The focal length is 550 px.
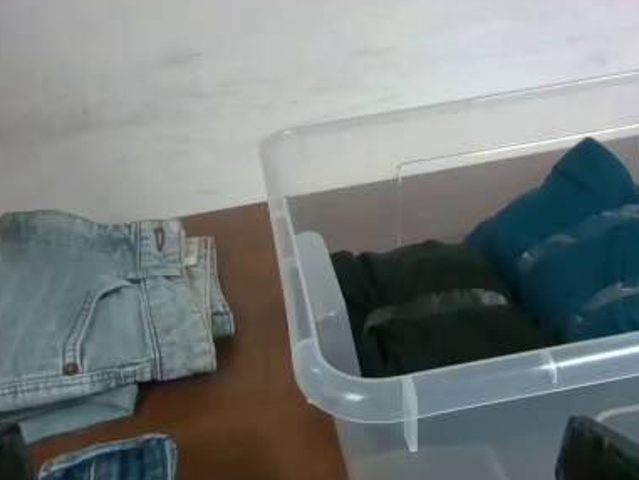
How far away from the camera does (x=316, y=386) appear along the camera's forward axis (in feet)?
0.585

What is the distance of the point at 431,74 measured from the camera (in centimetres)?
60.9

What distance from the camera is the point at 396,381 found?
17.5cm

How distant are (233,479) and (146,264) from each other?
22.4 cm

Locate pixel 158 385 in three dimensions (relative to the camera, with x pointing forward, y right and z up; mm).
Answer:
(370, -112, -101)

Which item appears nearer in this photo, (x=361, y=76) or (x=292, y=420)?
(x=292, y=420)

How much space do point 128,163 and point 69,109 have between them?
80 mm

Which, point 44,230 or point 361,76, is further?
point 361,76

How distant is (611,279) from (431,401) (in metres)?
0.182

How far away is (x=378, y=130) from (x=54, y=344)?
0.868ft

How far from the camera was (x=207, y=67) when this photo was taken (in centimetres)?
56.8

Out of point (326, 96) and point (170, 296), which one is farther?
point (326, 96)

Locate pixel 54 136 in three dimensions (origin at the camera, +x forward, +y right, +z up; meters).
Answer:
(0.571, -0.283, 0.110)

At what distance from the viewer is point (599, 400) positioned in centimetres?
19.3

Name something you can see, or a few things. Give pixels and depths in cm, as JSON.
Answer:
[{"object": "teal garment", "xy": [633, 247], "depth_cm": 31.7}, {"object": "black garment", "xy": [431, 296], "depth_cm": 33.1}]

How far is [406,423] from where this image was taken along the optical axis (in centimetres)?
18.2

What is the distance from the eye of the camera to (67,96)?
55.7cm

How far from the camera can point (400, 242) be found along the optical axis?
1.406ft
